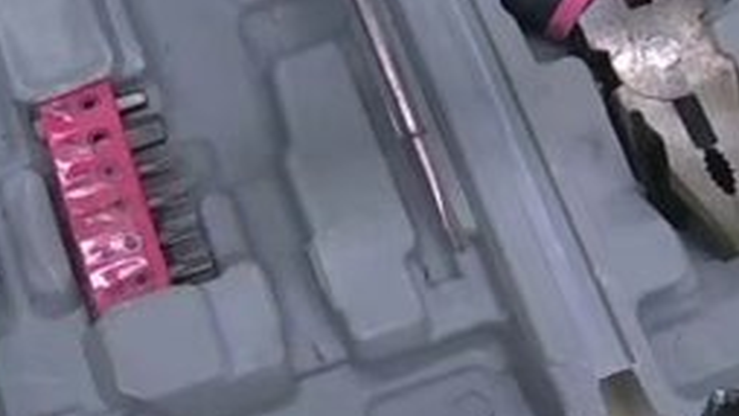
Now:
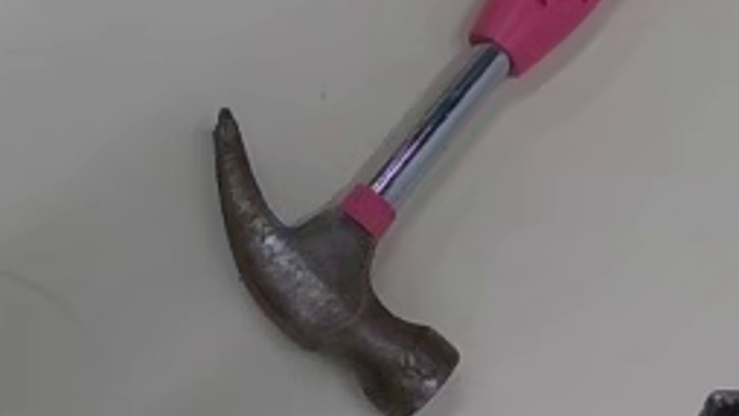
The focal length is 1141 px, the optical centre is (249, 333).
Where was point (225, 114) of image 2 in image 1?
out of view
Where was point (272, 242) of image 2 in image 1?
out of view
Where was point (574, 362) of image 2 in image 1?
out of view
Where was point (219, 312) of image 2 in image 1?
out of view
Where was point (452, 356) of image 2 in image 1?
out of view
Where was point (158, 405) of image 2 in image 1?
out of view
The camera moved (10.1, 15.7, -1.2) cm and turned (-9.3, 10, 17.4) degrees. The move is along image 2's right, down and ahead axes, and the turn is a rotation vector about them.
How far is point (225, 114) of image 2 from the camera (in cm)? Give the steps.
Same point in image 1: out of view, so can't triangulate
Depth by eye ≈ 23.3 cm
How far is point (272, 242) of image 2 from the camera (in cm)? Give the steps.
Same point in image 1: out of view, so can't triangulate
Depth by eye ≈ 23.0 cm
